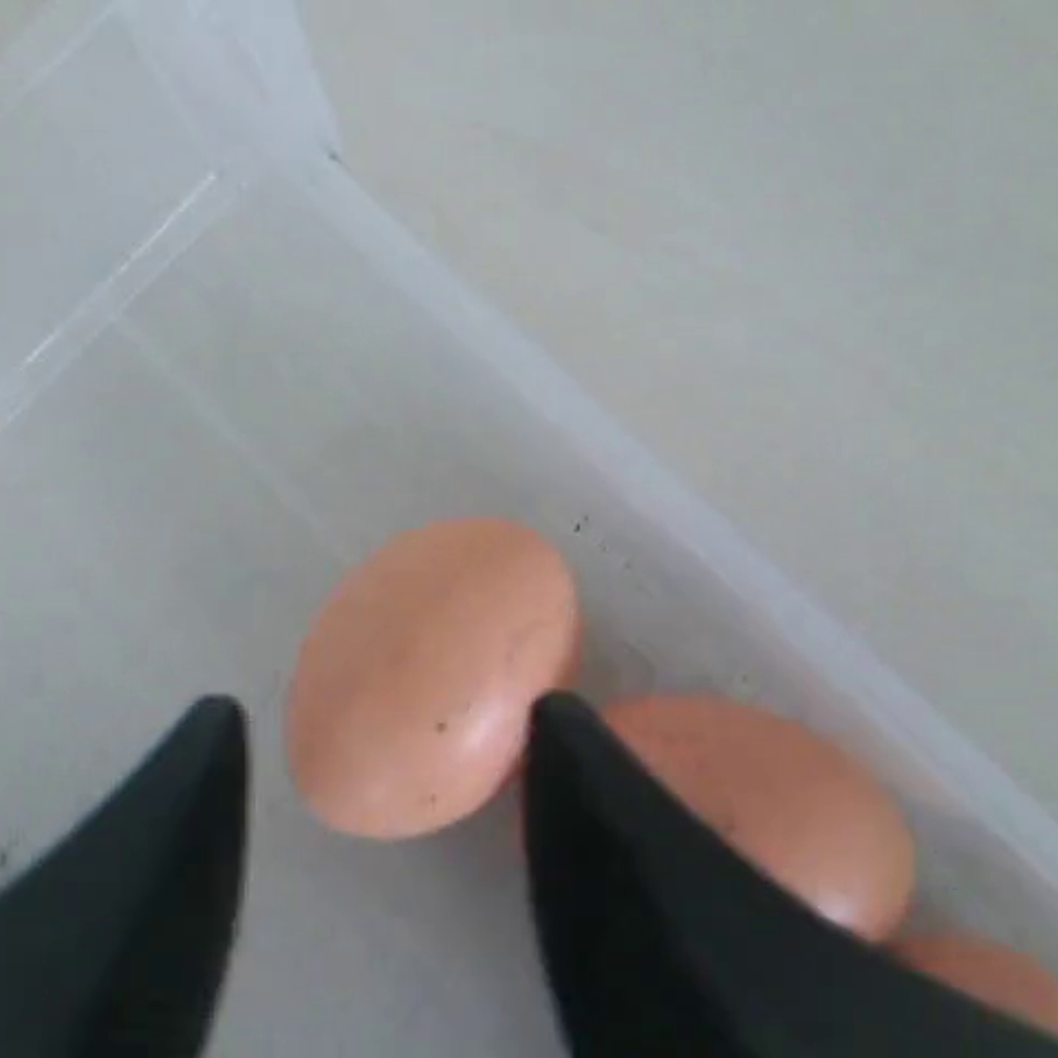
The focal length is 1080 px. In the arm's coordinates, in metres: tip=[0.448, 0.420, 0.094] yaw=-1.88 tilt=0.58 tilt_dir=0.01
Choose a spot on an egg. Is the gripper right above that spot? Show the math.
Egg: pixel (435, 644)
Spot straight below the gripper: (442, 751)
Offset right in the picture ≈ -0.001 m
Offset up in the picture ≈ 0.016 m
Picture right, in the arm's axes = (cos(yaw), sin(yaw)) = (cos(-1.88), sin(-1.88)) = (-0.304, -0.953)
Picture up, in the arm's axes = (-sin(yaw), cos(yaw)) = (0.953, -0.304)
Move = offset right × picture right + offset up × picture up = -0.001 × (-0.304, -0.953) + 0.016 × (0.953, -0.304) = (0.016, -0.004) m
Goal = tip + move = (0.448, 0.420) + (0.016, -0.004) = (0.464, 0.416) m
Length of the move = √(0.016² + (-0.004)²) = 0.016 m
Lined up (within 0.02 m)? 0.016 < 0.02, so yes
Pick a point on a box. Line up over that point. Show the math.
Box: pixel (49, 439)
Spot straight below the gripper: (442, 751)
Offset right in the picture ≈ -0.090 m
Offset up in the picture ≈ 0.061 m
Picture right, in the arm's axes = (cos(yaw), sin(yaw)) = (cos(-1.88), sin(-1.88)) = (-0.304, -0.953)
Picture up, in the arm's axes = (-sin(yaw), cos(yaw)) = (0.953, -0.304)
Move = offset right × picture right + offset up × picture up = -0.090 × (-0.304, -0.953) + 0.061 × (0.953, -0.304) = (0.085, 0.067) m
Goal = tip + move = (0.448, 0.420) + (0.085, 0.067) = (0.533, 0.487) m
Length of the move = √(0.085² + 0.067²) = 0.108 m
Lined up to begin with (within 0.02 m)? 0.108 ≥ 0.02, so no
